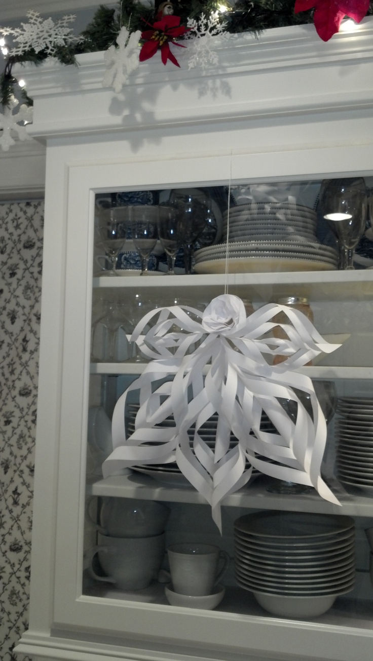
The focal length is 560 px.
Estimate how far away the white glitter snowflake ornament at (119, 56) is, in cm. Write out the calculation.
Edges: (140, 31), (103, 86)
Real size ~ 11.6 cm
Apparent size = sqrt((140 - 103)**2 + (86 - 31)**2) = 66 px
Depth = focal length * real size / apparent size = 560 * 11.6 / 66 = 98.4 cm
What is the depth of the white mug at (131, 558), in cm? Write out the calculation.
Edges: (90, 555), (164, 555)
Real size ~ 13.2 cm
Apparent size = 164 - 90 = 74 px
Depth = focal length * real size / apparent size = 560 * 13.2 / 74 = 99.9 cm
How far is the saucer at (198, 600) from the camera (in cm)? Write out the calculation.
Edges: (165, 594), (223, 597)
Real size ~ 10.0 cm
Apparent size = sqrt((223 - 165)**2 + (597 - 594)**2) = 58 px
Depth = focal length * real size / apparent size = 560 * 10.0 / 58 = 96.6 cm
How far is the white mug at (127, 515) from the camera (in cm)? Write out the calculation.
Edges: (98, 513), (168, 520)
Real size ~ 12.7 cm
Apparent size = sqrt((168 - 98)**2 + (520 - 513)**2) = 70 px
Depth = focal length * real size / apparent size = 560 * 12.7 / 70 = 101.6 cm
